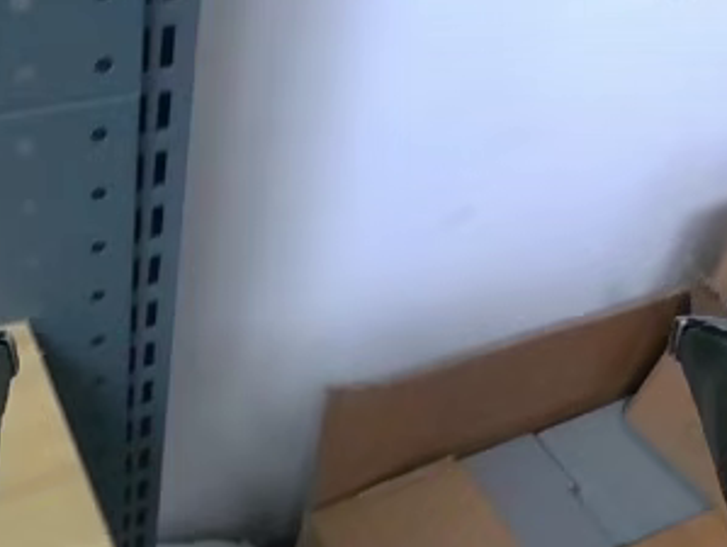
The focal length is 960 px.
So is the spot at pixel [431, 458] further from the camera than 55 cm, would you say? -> Yes
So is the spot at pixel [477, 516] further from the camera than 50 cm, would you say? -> Yes
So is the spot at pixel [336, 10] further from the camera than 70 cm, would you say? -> No
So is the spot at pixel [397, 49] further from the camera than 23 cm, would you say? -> Yes
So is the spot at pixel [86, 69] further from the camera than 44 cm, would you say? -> No
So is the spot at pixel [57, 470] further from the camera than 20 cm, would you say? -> Yes
